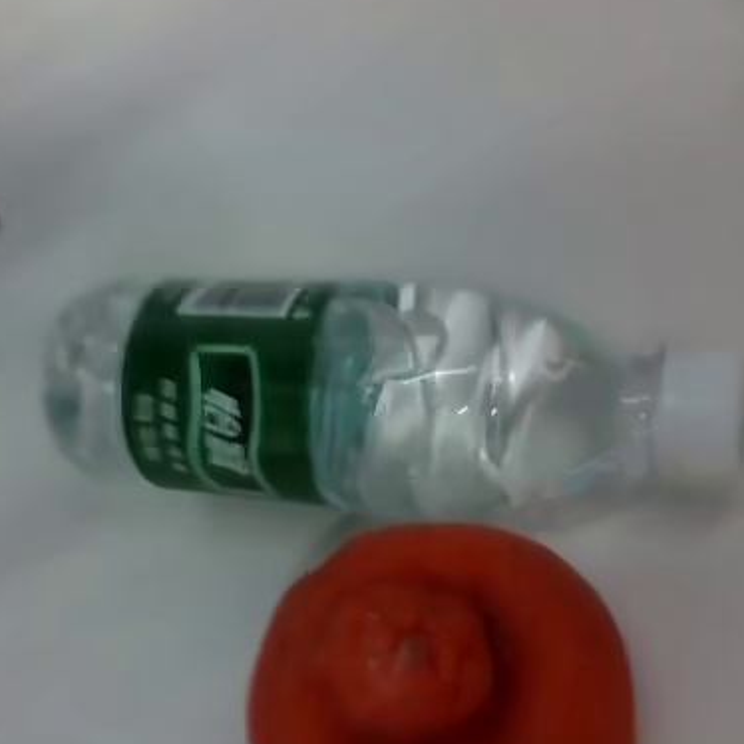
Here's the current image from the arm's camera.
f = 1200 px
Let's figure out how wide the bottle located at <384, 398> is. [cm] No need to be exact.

I'd say 6 centimeters.

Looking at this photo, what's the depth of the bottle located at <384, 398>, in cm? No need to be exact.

That's 28 centimeters.

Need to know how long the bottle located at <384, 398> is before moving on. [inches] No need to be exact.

I'd guess 7 inches.

